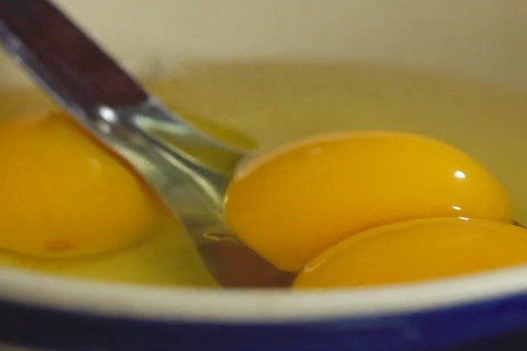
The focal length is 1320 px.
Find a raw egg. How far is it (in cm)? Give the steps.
Location: (353, 191)
Edge pixels: (227, 207), (492, 175)
Size in pixels = √((492 - 227)² + (207 - 175)²) = 267 px
Physical size ≈ 3.9 cm
Depth = focal length × physical size / size in pixels = 1320 × 3.9 / 267 = 19.3 cm
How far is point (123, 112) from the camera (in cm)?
21.6
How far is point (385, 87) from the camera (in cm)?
24.3
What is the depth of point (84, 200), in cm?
20.0
